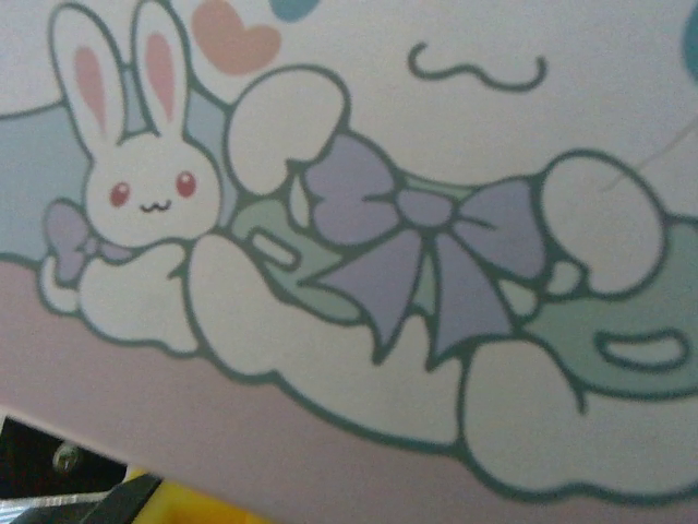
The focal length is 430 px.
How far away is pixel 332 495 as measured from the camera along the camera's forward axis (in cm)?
5.3

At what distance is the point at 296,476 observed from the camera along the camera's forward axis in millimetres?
53

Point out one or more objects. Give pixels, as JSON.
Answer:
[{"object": "tin", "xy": [382, 142]}]
